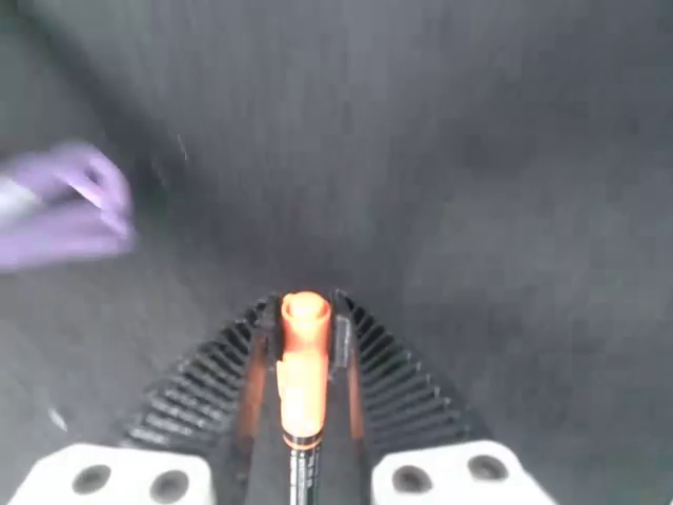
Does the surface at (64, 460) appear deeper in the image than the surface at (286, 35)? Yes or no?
No.
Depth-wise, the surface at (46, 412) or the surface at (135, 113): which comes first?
surface at (135, 113)
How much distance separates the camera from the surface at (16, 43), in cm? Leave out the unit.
19.5
